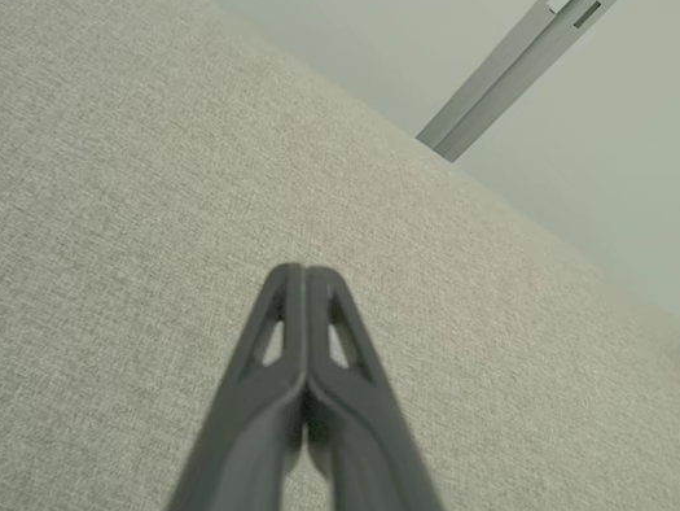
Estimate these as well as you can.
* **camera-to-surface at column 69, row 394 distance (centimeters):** 17.9
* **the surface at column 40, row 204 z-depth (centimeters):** 21.2
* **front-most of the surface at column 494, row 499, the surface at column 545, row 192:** surface at column 494, row 499
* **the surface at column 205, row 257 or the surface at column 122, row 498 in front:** surface at column 122, row 498
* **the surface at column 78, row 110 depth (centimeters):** 25.2
